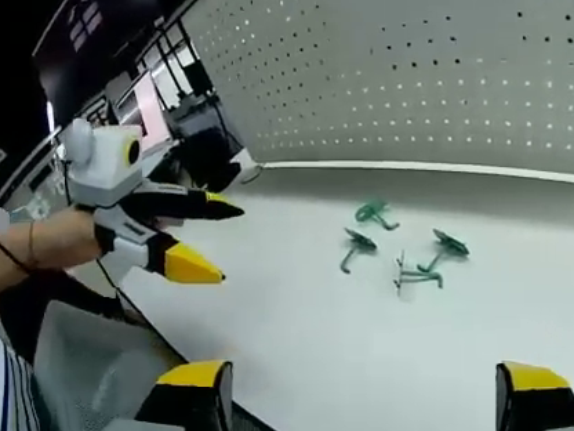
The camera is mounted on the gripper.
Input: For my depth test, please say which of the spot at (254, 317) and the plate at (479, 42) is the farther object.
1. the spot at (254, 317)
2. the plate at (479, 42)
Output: 1
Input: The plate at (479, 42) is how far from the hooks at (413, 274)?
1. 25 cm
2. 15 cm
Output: 1
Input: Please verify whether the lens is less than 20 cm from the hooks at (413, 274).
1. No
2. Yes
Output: 1
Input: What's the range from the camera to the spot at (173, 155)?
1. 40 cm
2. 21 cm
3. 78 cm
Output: 3
